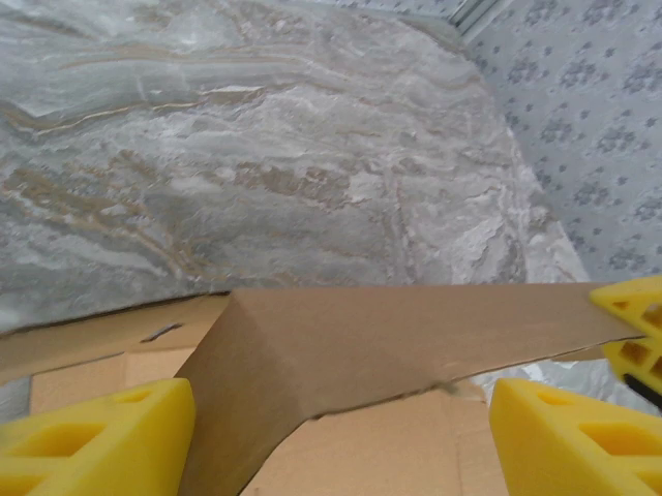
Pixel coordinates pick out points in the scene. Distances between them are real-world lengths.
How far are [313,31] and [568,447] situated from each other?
50.1cm

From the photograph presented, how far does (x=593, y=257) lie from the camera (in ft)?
2.174

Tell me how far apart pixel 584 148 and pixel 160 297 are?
2.119 ft

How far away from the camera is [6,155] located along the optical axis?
0.865 feet

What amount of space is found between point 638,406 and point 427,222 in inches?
16.57

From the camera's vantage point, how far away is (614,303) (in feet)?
0.641

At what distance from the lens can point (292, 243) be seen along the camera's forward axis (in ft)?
1.169

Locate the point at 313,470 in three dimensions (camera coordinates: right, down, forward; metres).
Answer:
(-0.016, 0.159, 0.289)

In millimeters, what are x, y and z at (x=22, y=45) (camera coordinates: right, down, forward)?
(-228, -147, 292)

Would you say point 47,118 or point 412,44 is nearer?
point 47,118

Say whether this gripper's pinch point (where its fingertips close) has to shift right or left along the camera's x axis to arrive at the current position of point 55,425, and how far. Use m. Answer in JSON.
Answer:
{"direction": "left", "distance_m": 0.050}

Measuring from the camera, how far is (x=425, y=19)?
63.0 cm

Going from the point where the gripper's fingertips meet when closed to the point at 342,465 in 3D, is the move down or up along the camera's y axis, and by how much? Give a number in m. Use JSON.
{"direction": "down", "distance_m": 0.127}

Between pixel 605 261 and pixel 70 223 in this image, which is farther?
pixel 605 261

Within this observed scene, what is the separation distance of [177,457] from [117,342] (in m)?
0.207

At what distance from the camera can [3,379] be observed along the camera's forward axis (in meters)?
0.226

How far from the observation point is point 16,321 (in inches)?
9.34

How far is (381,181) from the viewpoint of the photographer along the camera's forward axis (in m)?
0.443

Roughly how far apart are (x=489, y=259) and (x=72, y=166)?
436 millimetres

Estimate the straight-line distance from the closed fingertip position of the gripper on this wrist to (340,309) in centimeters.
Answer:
2.9

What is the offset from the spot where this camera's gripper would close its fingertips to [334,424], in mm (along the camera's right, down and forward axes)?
(-2, 100, 217)

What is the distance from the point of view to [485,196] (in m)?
0.538

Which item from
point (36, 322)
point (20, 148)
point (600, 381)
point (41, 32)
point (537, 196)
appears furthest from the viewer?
point (537, 196)

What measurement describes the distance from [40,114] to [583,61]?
68.5 cm

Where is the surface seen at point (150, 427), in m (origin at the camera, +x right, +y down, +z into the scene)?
(-0.034, 0.033, 0.074)

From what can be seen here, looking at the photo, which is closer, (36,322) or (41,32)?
(36,322)

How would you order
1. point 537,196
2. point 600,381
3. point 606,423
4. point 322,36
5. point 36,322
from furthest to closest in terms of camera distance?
point 537,196 > point 600,381 > point 322,36 > point 36,322 > point 606,423
